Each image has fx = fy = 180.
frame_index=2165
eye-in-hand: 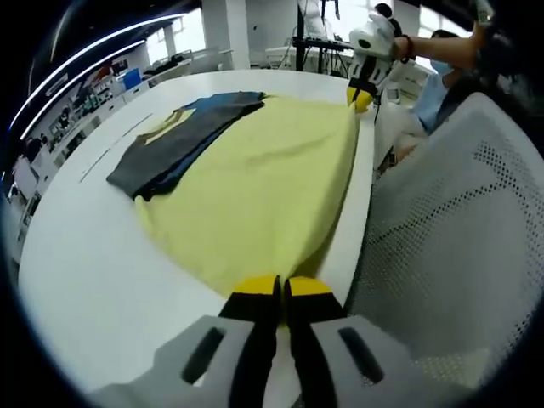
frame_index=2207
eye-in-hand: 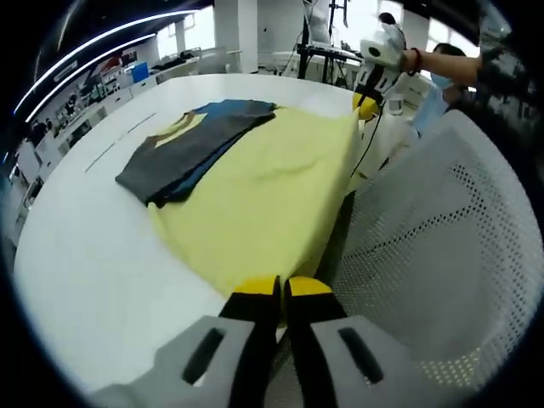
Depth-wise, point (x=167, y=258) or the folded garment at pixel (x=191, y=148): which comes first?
Point (x=167, y=258)
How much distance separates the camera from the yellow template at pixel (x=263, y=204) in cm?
19.1 cm
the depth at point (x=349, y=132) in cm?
22.3 cm
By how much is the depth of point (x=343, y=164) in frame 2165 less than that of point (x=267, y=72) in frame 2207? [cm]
350.5 cm
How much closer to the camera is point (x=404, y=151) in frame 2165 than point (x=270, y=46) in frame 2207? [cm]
288.7 cm
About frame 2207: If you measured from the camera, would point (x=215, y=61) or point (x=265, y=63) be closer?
Point (x=215, y=61)
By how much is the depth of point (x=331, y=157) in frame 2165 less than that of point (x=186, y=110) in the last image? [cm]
18.9 cm
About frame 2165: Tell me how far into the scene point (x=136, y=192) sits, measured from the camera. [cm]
17.2 cm
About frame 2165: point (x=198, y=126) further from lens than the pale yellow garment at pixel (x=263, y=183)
Yes
